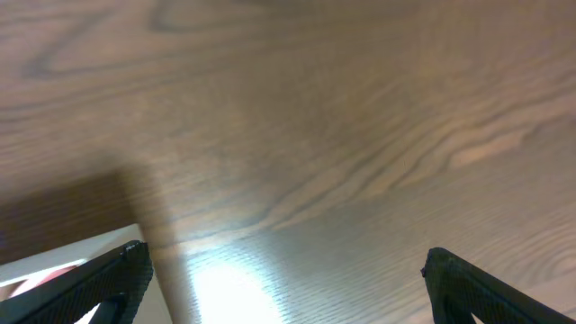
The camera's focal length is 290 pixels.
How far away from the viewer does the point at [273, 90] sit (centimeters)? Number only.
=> 32.9
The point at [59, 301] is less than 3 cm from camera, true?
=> No
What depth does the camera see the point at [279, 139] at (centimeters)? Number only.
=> 33.3
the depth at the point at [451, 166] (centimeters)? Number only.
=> 35.2
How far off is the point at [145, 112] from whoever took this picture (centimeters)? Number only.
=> 31.9
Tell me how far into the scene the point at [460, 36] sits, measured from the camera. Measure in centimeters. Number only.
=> 34.5
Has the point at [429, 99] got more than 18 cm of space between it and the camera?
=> Yes
